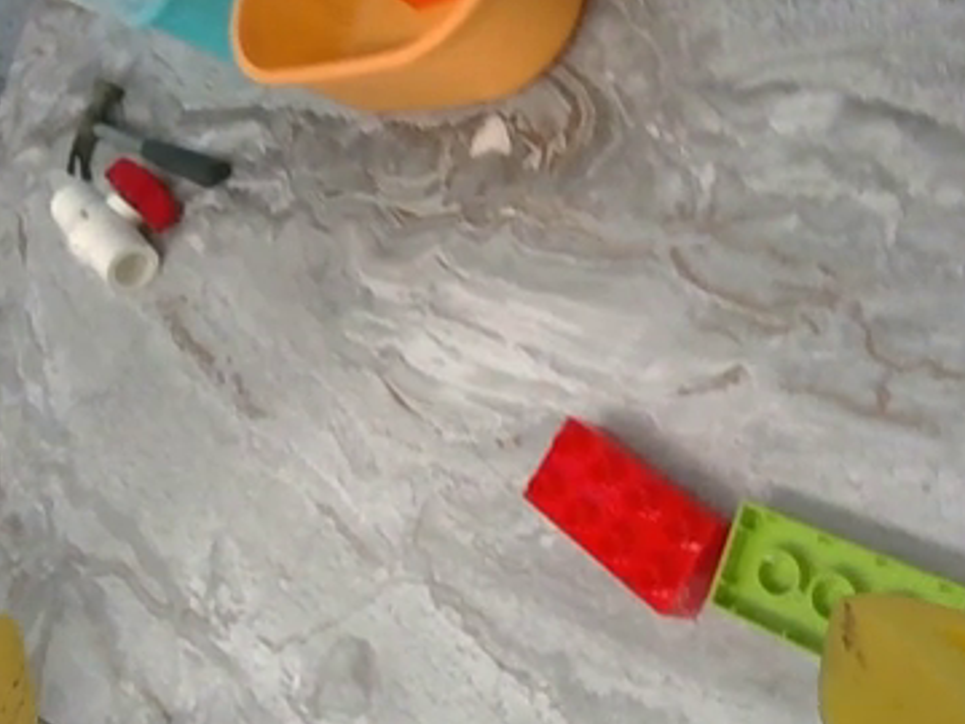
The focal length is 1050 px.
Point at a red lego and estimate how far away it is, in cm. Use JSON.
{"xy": [658, 537], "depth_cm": 30.6}
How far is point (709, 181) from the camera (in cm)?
35.4
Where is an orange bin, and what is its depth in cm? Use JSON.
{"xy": [317, 20], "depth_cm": 50.5}
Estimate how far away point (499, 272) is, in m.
0.406
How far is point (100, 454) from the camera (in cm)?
56.1
